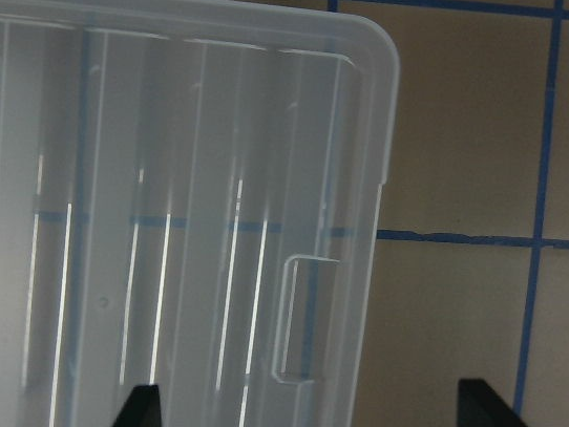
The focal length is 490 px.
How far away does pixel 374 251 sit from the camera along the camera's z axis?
1.698 feet

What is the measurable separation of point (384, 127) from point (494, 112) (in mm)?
261

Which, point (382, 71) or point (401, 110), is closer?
point (382, 71)

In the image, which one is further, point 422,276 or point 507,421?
point 422,276

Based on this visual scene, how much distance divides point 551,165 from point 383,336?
0.253 meters

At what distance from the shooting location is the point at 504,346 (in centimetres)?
53.6

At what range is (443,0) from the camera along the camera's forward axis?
49.8 centimetres

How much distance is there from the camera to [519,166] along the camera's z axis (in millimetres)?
520

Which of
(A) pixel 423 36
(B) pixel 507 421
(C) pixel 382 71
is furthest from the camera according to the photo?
(A) pixel 423 36

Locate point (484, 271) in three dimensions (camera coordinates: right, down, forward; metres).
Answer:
(0.213, 0.062, 0.526)

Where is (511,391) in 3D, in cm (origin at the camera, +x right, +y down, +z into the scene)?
(24.9, 19.6, 54.1)

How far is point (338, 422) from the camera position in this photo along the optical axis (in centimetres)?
33.3

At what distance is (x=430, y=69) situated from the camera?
50.3cm

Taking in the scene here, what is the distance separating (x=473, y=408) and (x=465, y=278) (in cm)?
41.5

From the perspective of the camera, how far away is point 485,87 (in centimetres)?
51.0

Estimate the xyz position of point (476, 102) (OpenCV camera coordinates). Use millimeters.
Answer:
(197, -115, 510)

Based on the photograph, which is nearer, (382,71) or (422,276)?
(382,71)

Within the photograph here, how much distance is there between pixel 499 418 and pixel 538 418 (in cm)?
51.3

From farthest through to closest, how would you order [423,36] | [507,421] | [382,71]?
[423,36]
[382,71]
[507,421]

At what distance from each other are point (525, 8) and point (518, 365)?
1.238 ft

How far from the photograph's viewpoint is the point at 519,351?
53.8cm

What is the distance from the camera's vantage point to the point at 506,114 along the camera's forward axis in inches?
20.24

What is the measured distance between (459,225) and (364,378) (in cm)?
19.2
